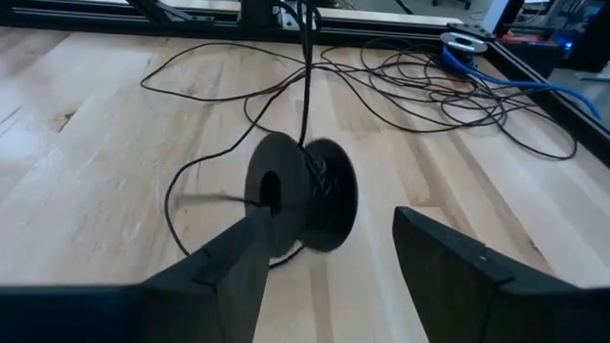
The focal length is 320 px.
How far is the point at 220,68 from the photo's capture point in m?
0.400

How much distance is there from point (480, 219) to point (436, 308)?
0.207 m

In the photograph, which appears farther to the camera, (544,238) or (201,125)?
(201,125)

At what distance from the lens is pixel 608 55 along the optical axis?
2538 millimetres

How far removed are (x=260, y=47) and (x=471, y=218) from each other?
1.171ft

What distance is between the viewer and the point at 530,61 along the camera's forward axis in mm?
1897

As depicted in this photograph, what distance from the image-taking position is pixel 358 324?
185 mm

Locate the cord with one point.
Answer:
(384, 90)

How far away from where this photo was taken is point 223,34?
0.466m

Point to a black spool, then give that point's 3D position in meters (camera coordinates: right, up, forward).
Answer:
[304,196], at (0.000, -0.013, 0.156)

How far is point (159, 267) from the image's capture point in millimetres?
201

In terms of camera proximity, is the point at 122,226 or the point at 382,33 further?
the point at 382,33

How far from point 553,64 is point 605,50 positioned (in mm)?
1085

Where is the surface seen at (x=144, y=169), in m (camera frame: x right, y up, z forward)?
(-0.134, 0.002, 0.262)

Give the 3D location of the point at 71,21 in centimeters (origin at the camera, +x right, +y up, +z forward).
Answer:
(-32.9, 21.1, 44.1)

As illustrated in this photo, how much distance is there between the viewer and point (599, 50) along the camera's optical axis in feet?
8.310

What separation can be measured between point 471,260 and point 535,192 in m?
0.277

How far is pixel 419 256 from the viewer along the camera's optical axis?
8.7 cm

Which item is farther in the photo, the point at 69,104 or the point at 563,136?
the point at 563,136
